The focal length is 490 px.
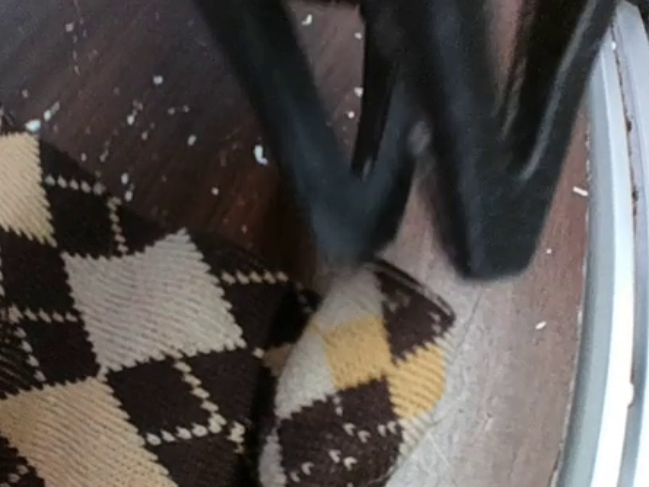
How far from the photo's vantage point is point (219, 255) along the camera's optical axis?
111 mm

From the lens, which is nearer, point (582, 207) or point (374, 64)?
point (374, 64)

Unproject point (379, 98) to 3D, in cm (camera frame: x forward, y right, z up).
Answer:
(9.8, 1.1, 3.0)

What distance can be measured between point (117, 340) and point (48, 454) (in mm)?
30

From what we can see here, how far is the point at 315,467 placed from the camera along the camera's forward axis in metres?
0.078

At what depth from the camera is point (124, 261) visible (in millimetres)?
110

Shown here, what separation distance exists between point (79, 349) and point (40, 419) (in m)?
0.018

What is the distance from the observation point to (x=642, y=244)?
156 millimetres

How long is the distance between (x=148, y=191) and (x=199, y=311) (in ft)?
0.154

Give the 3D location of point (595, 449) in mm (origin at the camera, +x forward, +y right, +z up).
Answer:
(120, 80, -59)

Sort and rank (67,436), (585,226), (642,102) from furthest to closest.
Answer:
(642,102)
(585,226)
(67,436)

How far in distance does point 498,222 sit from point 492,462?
3.24 inches

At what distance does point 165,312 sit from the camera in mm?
103

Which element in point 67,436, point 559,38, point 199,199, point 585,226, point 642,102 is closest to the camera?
point 559,38

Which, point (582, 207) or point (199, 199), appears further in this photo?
point (582, 207)

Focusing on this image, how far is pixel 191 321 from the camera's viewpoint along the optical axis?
4.03 inches

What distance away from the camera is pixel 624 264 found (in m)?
0.150

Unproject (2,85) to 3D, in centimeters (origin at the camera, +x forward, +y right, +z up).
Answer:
(14.1, -11.2, 5.7)

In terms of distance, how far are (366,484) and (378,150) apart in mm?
63

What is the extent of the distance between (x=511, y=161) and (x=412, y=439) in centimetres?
5.6

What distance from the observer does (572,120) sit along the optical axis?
0.218ft

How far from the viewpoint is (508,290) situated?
0.451 ft

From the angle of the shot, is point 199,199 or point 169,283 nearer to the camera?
point 169,283
